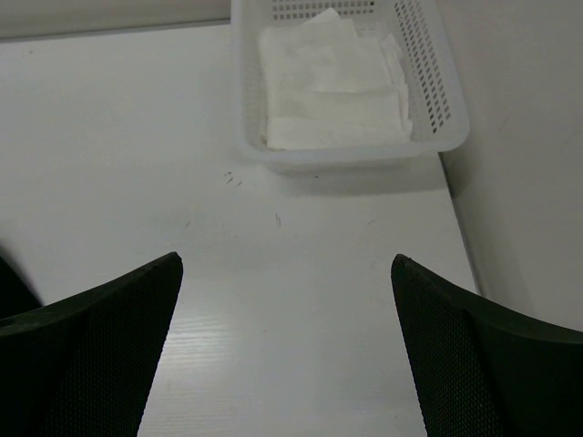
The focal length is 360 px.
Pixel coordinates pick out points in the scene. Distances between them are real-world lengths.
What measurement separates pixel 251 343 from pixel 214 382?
57 mm

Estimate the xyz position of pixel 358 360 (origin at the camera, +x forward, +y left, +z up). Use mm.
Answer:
(401, -70, -156)

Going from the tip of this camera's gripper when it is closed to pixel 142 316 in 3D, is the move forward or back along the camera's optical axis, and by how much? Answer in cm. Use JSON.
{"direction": "back", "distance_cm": 3.7}

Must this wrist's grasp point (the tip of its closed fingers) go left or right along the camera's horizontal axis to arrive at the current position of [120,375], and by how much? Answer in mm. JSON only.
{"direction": "left", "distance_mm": 43}

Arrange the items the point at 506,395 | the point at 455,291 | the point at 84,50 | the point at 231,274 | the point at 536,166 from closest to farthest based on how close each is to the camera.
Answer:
the point at 506,395 → the point at 455,291 → the point at 536,166 → the point at 231,274 → the point at 84,50

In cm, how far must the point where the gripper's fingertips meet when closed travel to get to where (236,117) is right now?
28.8

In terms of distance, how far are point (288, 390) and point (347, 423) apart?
72 millimetres

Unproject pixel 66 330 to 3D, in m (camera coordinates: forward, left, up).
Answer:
(0.076, 0.050, -0.023)

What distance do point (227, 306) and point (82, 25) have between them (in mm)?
543

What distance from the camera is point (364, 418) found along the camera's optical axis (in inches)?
14.93

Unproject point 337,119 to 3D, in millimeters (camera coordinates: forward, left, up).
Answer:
(463, -54, 134)

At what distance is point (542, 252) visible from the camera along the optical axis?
1.196 feet

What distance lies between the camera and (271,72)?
1.554 feet

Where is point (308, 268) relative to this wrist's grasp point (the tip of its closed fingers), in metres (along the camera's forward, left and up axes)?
(0.290, -0.020, -0.038)

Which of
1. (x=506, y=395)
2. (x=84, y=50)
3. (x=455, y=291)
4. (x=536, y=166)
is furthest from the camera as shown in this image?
(x=84, y=50)

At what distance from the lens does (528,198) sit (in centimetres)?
37.6

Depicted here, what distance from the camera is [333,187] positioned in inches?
18.83

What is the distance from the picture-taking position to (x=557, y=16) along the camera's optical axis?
0.313 metres

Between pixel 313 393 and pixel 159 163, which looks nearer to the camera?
pixel 313 393

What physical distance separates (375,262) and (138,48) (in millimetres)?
509

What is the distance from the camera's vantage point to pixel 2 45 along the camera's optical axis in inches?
22.89

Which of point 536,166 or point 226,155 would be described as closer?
point 536,166

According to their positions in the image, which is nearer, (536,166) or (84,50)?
(536,166)

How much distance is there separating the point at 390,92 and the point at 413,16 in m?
0.120

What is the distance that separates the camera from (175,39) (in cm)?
58.1

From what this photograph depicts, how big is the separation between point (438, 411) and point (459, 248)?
39.2 cm

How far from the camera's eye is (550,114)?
333mm
